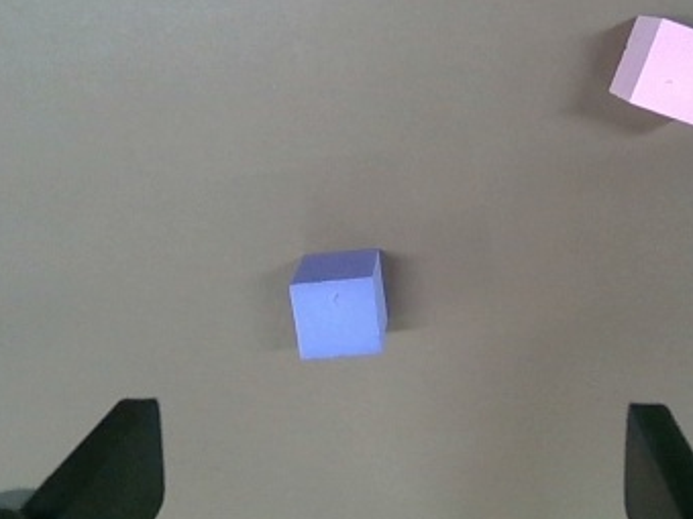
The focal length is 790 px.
Could you tell me how far to the left or right the pink block at (673,70) is from the fingers (meters)?
Answer:
right: 0.164 m
Compute the lateral displacement of the light blue foam cube at (339,296) from the center of the fingertips. I need it in meters.
Answer:
left: 0.064 m
gripper pushed 0.5 m where it points... still short of the light blue foam cube at (339,296)?
Answer:
no
After going 0.7 m forward, am I still short of the pink block at (673,70)?
Answer:
no
Measure how far the pink block at (673,70) sits above or below the gripper's centerline in the wrist view. I need it in meters.
Answer:
up: 0.084 m
